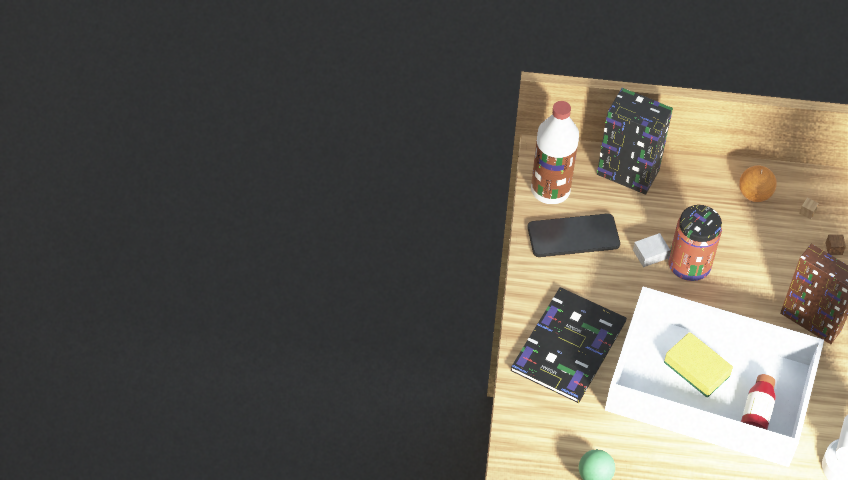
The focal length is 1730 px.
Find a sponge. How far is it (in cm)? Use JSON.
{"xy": [698, 364], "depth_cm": 278.9}
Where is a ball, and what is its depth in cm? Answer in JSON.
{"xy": [596, 465], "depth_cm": 265.5}
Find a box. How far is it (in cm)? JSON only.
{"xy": [818, 294], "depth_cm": 278.8}
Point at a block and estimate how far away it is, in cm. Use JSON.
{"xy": [809, 208], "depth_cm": 299.0}
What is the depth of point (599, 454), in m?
2.67
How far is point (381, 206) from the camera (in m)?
4.15
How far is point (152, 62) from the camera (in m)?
4.40
